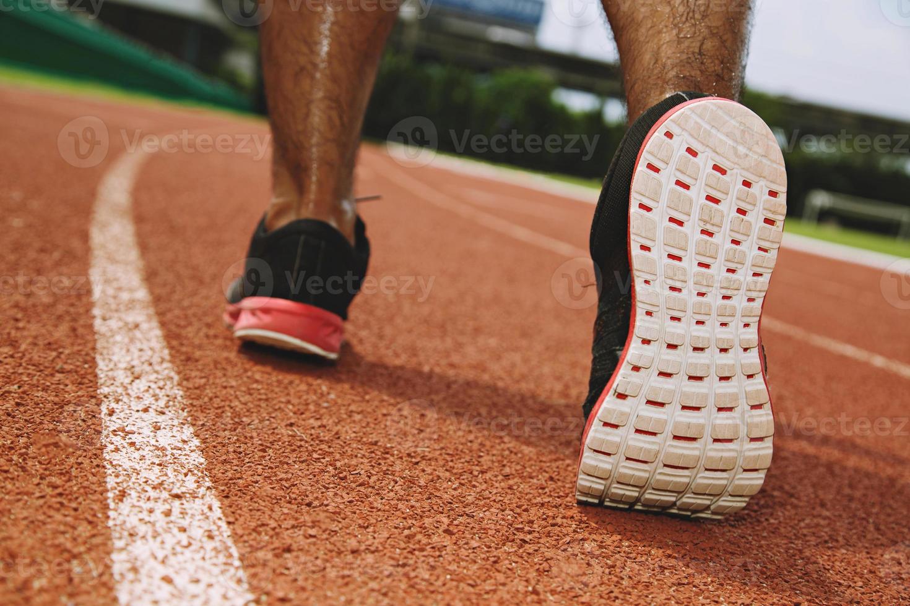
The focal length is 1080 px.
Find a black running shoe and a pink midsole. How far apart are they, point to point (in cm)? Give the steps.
Black running shoe: pixel (681, 311), depth ~ 65.6 cm
Pink midsole: pixel (288, 321), depth ~ 79.0 cm
Offset across the image ~ 25.9 cm
Depth offset = 79.0 - 65.6 = 13.4 cm
Distance = sqrt(offset across the image**2 + depth offset**2) = sqrt(25.9**2 + 13.4**2) = 29.2 cm
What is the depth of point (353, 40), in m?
0.811
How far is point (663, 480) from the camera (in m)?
0.663
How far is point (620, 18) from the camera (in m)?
0.719
